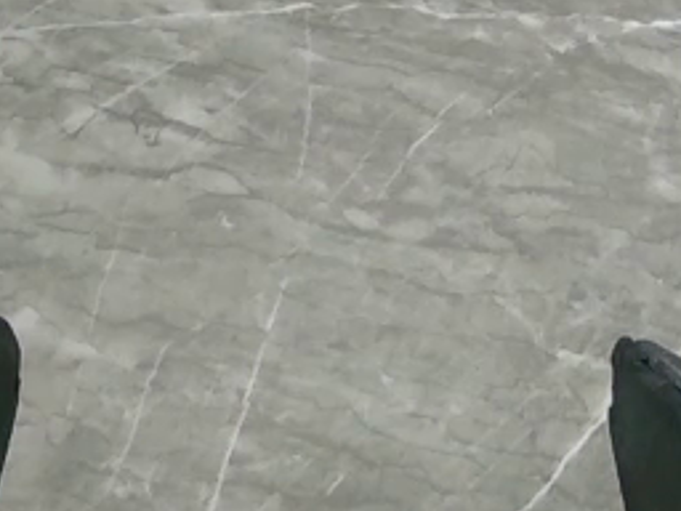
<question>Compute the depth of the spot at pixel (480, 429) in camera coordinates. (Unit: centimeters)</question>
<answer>The spot at pixel (480, 429) sits about 25.2 centimeters away.</answer>
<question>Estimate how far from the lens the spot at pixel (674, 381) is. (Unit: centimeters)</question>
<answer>Close to 12.3 centimeters.</answer>
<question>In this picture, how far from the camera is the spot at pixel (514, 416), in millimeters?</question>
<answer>256 millimeters from the camera.</answer>
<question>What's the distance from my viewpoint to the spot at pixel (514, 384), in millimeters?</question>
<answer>261 millimeters, roughly.</answer>
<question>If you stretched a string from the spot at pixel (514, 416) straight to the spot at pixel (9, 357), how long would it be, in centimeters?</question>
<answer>About 14.2 centimeters apart.</answer>
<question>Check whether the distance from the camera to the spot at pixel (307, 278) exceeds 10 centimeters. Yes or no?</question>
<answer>Yes.</answer>
